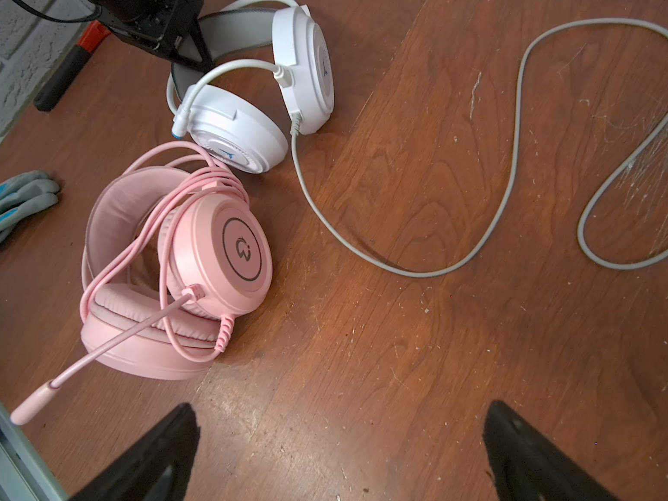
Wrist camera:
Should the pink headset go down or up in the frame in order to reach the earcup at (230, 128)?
up
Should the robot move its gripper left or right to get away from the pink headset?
right
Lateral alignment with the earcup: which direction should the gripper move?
left
